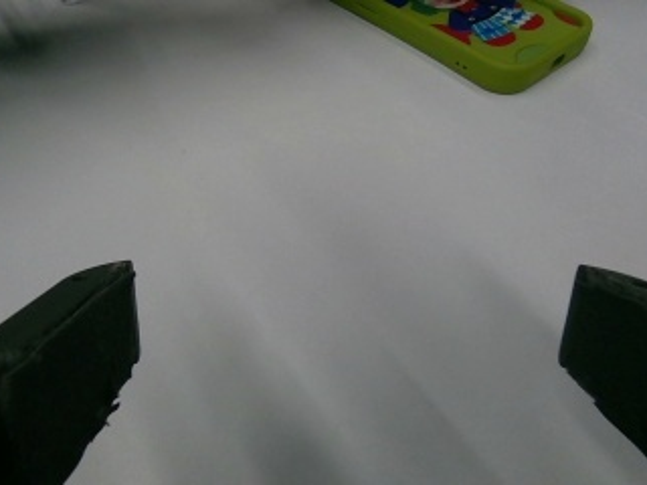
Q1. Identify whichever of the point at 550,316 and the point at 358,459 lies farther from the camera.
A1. the point at 550,316

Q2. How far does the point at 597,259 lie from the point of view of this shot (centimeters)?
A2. 16.0 cm

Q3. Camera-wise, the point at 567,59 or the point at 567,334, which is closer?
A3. the point at 567,334

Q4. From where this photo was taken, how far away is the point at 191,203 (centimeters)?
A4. 17.6 cm

